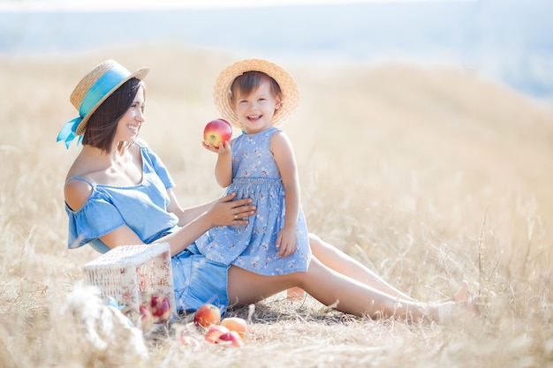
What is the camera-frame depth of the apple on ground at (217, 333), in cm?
267.0
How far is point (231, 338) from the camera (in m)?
2.650
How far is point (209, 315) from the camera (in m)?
2.965
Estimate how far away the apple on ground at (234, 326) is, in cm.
283.2
